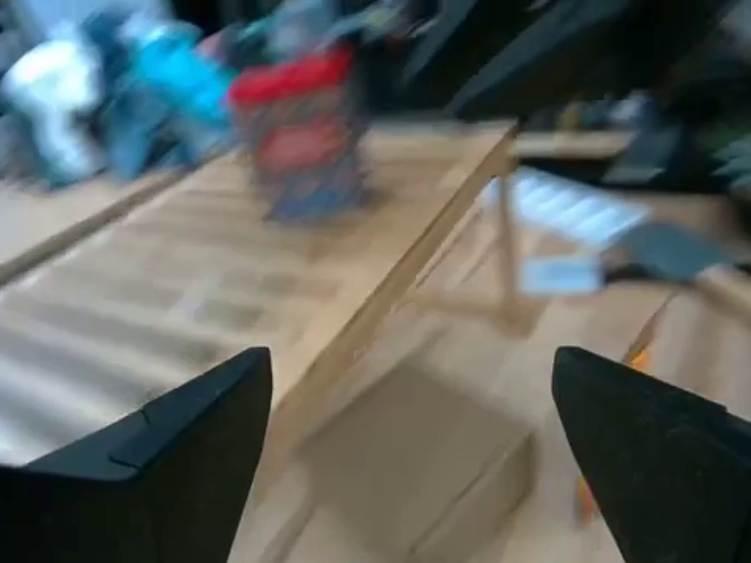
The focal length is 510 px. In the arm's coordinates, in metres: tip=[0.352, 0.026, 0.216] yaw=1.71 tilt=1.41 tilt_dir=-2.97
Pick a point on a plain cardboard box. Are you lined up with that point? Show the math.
Plain cardboard box: at (416, 455)
Going straight down, the gripper lands at: (435, 529)
Offset right in the picture ≈ -0.009 m
Offset up in the picture ≈ 0.126 m
Picture right, in the arm's axes = (cos(yaw), sin(yaw)) = (cos(1.71), sin(1.71)) = (-0.139, 0.990)
Picture up, in the arm's axes = (-sin(yaw), cos(yaw)) = (-0.990, -0.139)
Move = offset right * picture right + offset up * picture up = -0.009 * (-0.139, 0.990) + 0.126 * (-0.990, -0.139) = (-0.123, -0.026) m
Target = tip + move = (0.352, 0.026) + (-0.123, -0.026) = (0.229, 0.000) m
Length of the move = sqrt((-0.123)^2 + (-0.026)^2) = 0.126 m
Lined up (within 0.02 m)? 0.126 >= 0.02, so no
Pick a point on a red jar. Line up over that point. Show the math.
Red jar: at (299, 132)
Going straight down, the gripper lands at: (435, 529)
Offset right in the picture ≈ -0.040 m
Offset up in the picture ≈ 0.195 m
Picture right, in the arm's axes = (cos(yaw), sin(yaw)) = (cos(1.71), sin(1.71)) = (-0.139, 0.990)
Picture up, in the arm's axes = (-sin(yaw), cos(yaw)) = (-0.990, -0.139)
Move = offset right * picture right + offset up * picture up = -0.040 * (-0.139, 0.990) + 0.195 * (-0.990, -0.139) = (-0.187, -0.067) m
Target = tip + move = (0.352, 0.026) + (-0.187, -0.067) = (0.165, -0.041) m
Length of the move = sqrt((-0.187)^2 + (-0.067)^2) = 0.199 m
Already lined up (within 0.02 m)? 0.199 >= 0.02, so no
